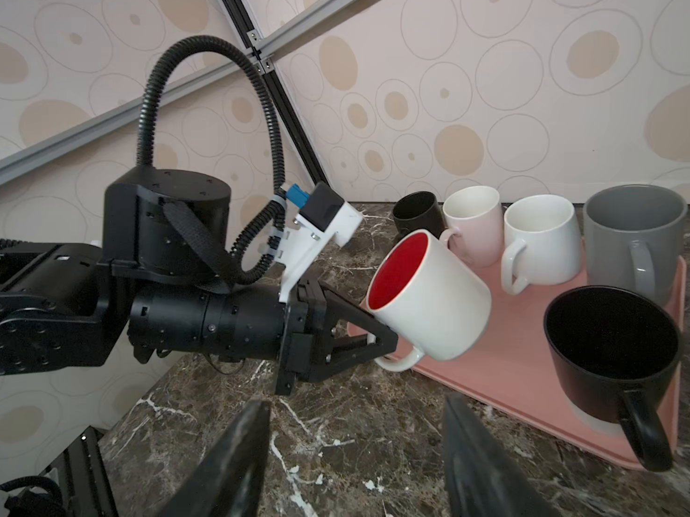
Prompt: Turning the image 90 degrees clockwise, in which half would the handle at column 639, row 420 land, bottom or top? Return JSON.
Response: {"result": "bottom"}

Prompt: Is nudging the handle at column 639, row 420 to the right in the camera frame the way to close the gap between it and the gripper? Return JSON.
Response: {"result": "no"}

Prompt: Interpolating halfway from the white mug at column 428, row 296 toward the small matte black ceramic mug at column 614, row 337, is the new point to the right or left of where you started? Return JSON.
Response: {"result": "right"}

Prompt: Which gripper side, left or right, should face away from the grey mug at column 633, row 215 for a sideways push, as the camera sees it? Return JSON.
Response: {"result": "left"}

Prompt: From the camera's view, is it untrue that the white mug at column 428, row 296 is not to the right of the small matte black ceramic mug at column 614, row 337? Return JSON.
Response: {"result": "no"}

